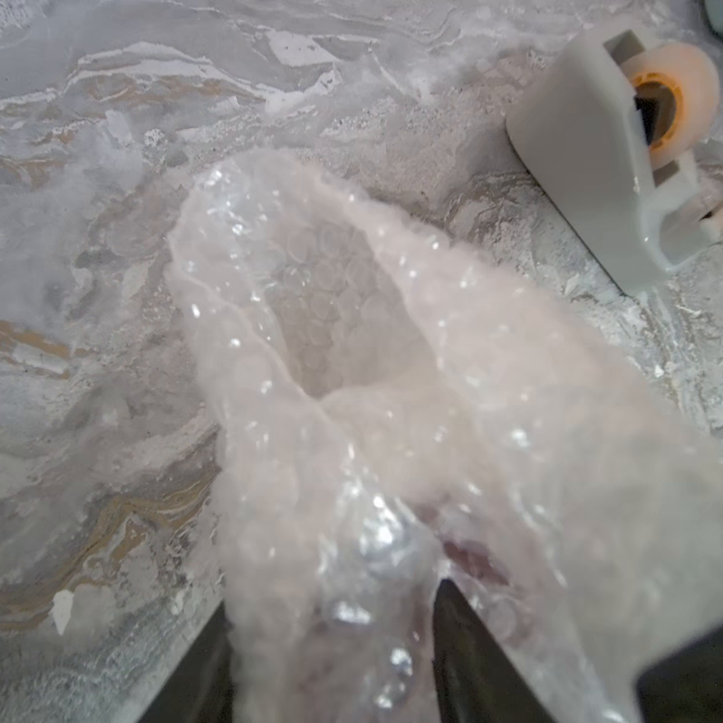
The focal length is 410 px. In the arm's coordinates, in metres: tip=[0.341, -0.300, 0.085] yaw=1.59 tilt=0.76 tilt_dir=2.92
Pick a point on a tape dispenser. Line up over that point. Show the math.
Tape dispenser: pixel (600, 164)
Going straight down, the gripper lands at: (306, 552)
Gap right in the image: about 0.133 m
Gap up in the image: about 0.160 m
Image right, in the arm's axes = (cos(yaw), sin(yaw)) = (cos(1.59), sin(1.59)) = (-0.019, 1.000)
Image up, in the arm's axes = (-sin(yaw), cos(yaw)) = (-1.000, -0.019)
Move = gap right * image right + gap up * image up = 0.133 * (-0.019, 1.000) + 0.160 * (-1.000, -0.019) = (-0.163, 0.130) m
Goal = tip + move = (0.341, -0.300) + (-0.163, 0.130) = (0.178, -0.170) m
Distance to move = sqrt((-0.163)^2 + 0.130^2) = 0.208 m
Lined up to begin with (within 0.02 m)? 0.208 >= 0.02, so no
